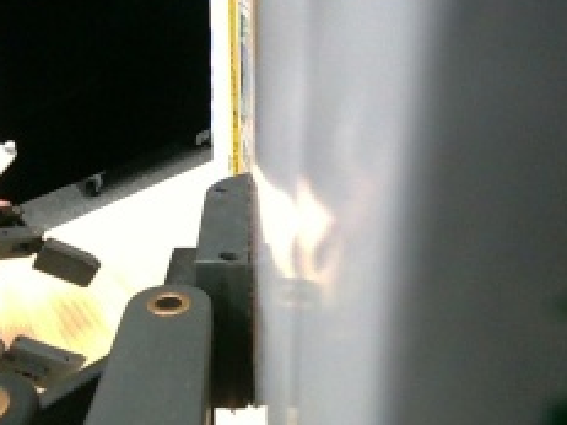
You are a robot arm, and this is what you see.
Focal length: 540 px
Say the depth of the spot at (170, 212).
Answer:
47.1 centimeters
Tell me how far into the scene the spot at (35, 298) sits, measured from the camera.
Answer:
39.4 centimeters
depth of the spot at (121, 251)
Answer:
43.1 centimeters
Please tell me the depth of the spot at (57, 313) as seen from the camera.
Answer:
37.9 centimeters
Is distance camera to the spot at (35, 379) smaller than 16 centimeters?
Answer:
no
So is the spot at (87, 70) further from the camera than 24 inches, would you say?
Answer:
yes
